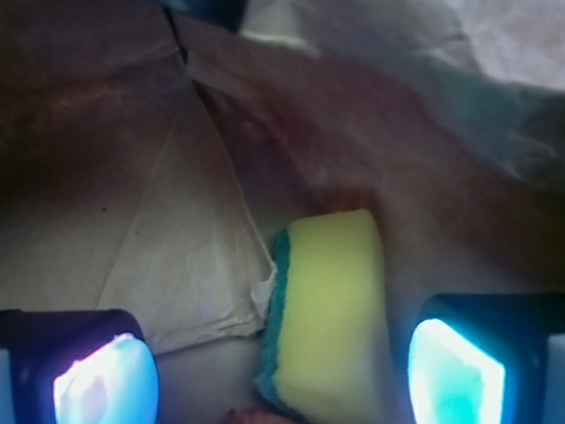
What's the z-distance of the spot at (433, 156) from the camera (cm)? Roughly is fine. That's 8 cm.
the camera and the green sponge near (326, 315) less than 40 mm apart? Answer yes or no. No.
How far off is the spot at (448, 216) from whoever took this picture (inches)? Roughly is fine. The camera is 4 in from the spot at (448, 216).
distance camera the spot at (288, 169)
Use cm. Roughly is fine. Roughly 12 cm from the viewpoint.
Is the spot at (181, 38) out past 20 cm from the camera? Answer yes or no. No.
